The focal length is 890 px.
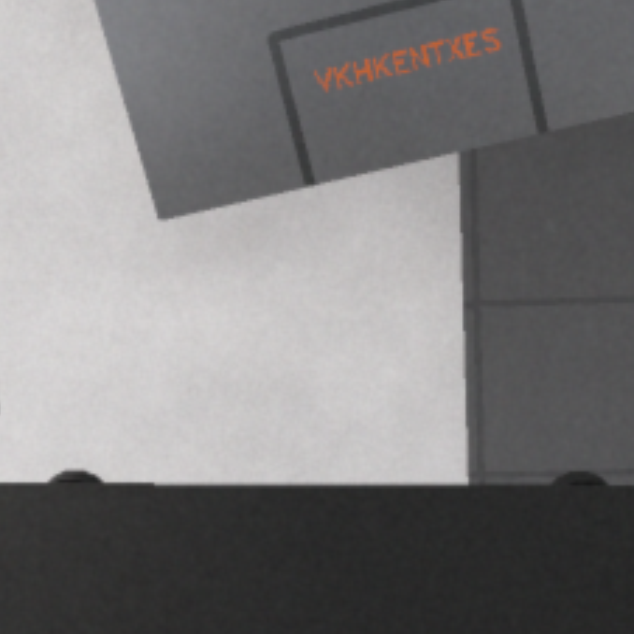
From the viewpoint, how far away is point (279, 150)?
0.452 ft

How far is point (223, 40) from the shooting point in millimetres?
132

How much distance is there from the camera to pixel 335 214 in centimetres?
16.6

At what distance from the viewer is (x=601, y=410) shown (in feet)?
0.578

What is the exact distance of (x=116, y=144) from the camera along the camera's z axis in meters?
0.163

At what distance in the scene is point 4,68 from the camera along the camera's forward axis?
0.521ft

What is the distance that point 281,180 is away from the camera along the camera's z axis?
13.9cm
